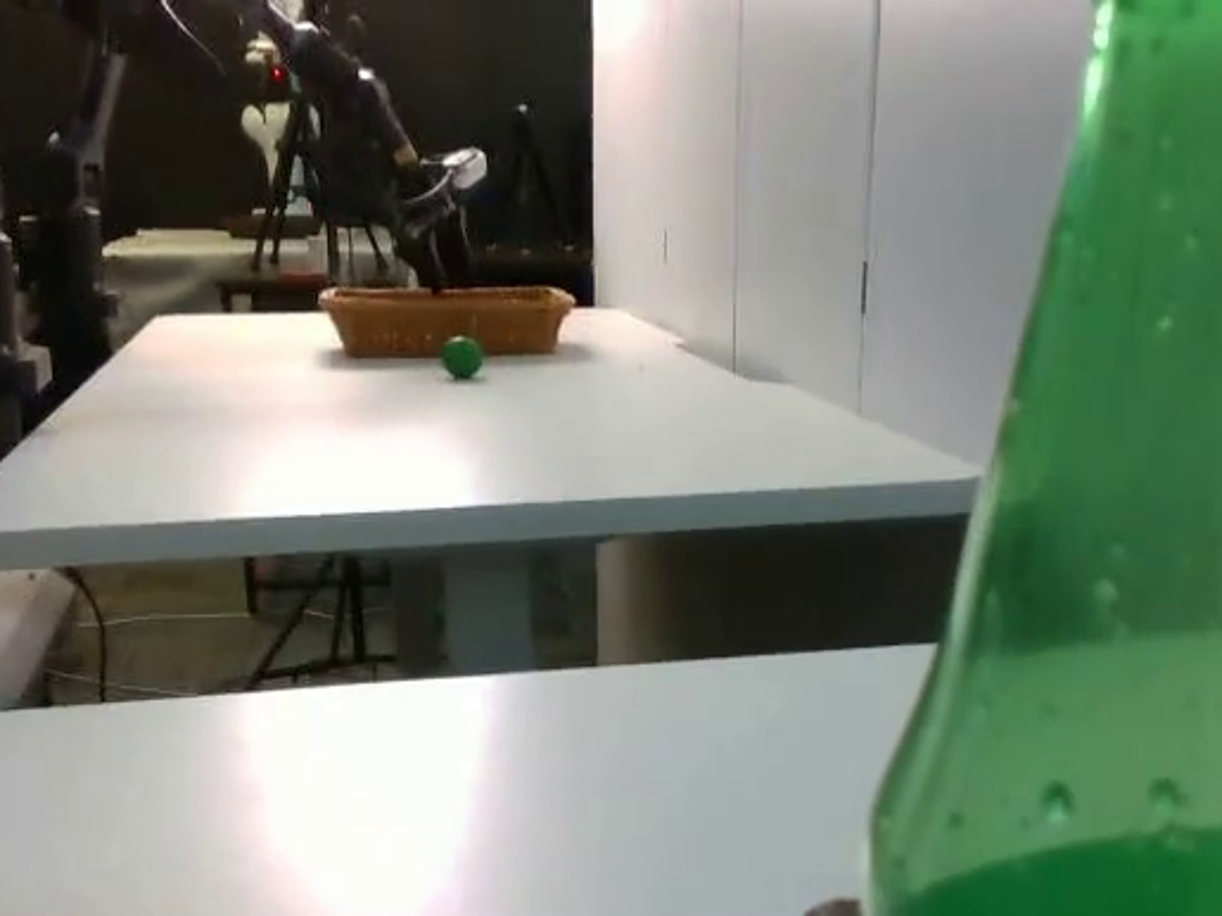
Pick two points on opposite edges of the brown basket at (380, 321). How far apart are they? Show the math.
Physical span ≈ 25.9 cm
Edges: (335, 322), (561, 322)
Span in the image = 561 - 335 = 226 px
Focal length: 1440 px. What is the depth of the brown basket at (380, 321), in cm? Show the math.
Distance from the camera = focal length × physical span / span in the image = 1440 × 25.9 / 226 = 165.0 cm
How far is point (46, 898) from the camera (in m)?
0.44
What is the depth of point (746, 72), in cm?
148.8
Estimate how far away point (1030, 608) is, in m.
0.08
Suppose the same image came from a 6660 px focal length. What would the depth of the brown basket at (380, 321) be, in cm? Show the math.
Distance from the camera = focal length × physical span / span in the image = 6660 × 25.9 / 226 = 763.2 cm
